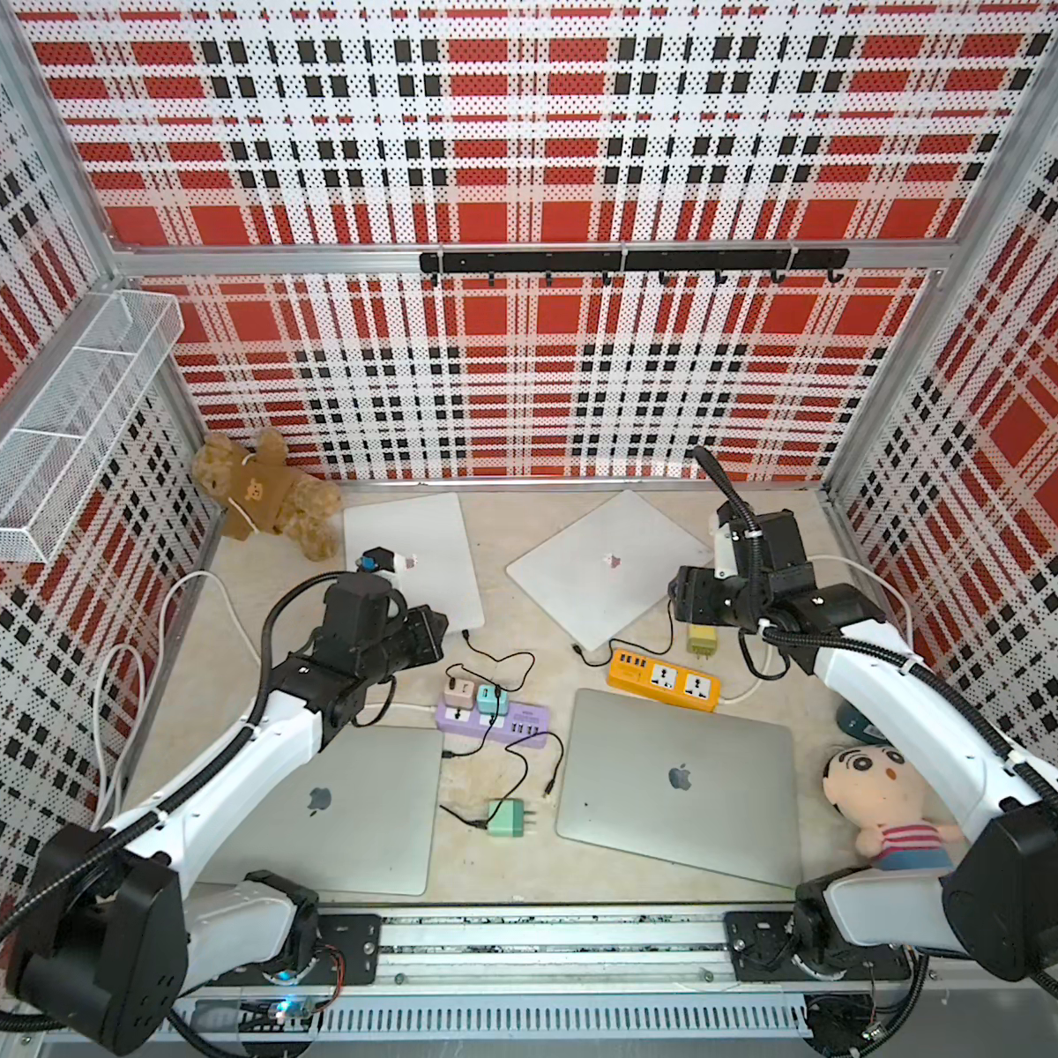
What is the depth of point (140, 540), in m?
1.012
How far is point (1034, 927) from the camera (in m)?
0.409
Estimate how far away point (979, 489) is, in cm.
90.7
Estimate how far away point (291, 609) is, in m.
0.721
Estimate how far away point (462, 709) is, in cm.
91.3
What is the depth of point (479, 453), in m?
1.252
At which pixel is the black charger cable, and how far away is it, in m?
(516, 744), 0.879 m
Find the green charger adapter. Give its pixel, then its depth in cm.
(510, 816), 82.8 cm
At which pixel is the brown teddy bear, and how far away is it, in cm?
(257, 489), 111.7 cm
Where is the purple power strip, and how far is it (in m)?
(520, 723), 0.902 m
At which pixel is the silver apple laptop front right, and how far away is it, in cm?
(685, 785), 86.2 cm
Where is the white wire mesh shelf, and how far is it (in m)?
(36, 473), 0.725 m
